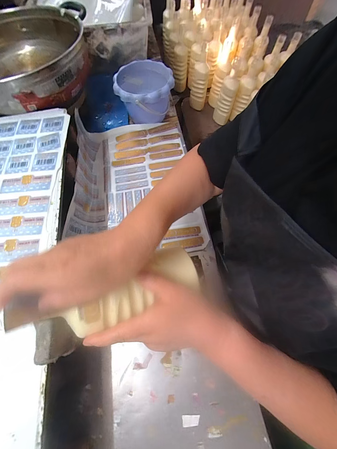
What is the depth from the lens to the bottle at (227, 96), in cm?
87.8
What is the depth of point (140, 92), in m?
0.487
